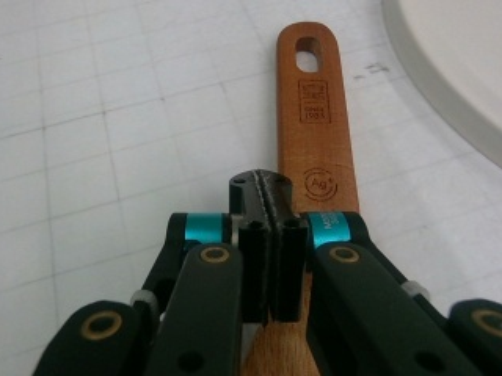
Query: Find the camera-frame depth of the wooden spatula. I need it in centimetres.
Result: 11.6
